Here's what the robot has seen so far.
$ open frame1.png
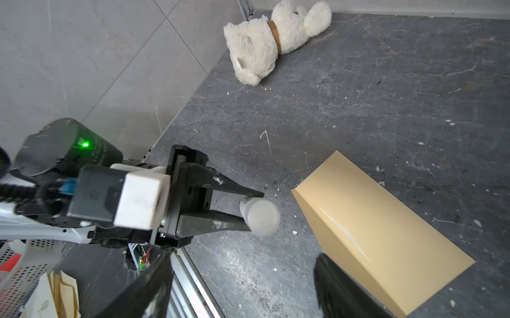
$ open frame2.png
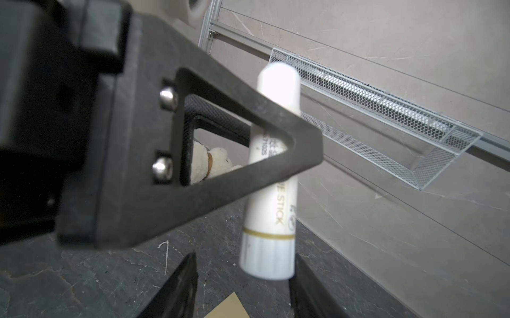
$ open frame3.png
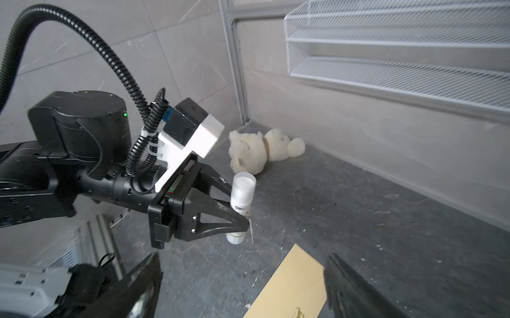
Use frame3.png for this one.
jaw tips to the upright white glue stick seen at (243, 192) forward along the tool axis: 96 millimeters
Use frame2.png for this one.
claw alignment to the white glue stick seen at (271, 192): right by 13 millimeters, then up by 41 millimeters
